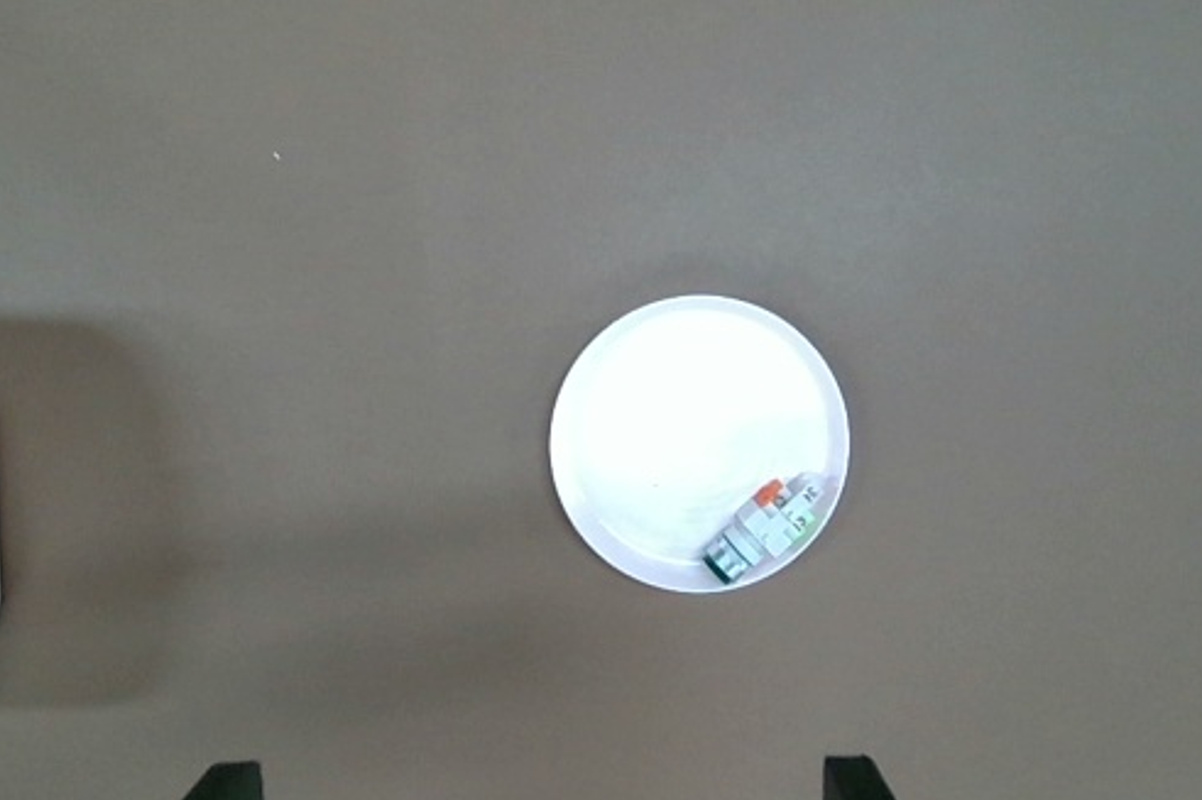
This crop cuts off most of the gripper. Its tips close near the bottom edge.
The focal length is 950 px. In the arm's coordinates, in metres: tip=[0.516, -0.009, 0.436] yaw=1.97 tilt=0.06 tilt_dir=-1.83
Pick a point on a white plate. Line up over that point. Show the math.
White plate: at (696, 402)
Where the gripper would land: (615, 470)
Gap right in the picture: about 0.051 m
Gap up in the picture: about 0.043 m
Picture right, in the arm's axes = (cos(yaw), sin(yaw)) = (cos(1.97), sin(1.97)) = (-0.389, 0.921)
Picture up, in the arm's axes = (-sin(yaw), cos(yaw)) = (-0.921, -0.389)
Move = gap right * picture right + gap up * picture up = 0.051 * (-0.389, 0.921) + 0.043 * (-0.921, -0.389) = (-0.059, 0.030) m
Target = tip + move = (0.516, -0.009) + (-0.059, 0.030) = (0.457, 0.021) m
Distance to move = sqrt((-0.059)^2 + 0.030^2) = 0.066 m
Lined up before moving (within 0.02 m)? 0.066 >= 0.02, so no
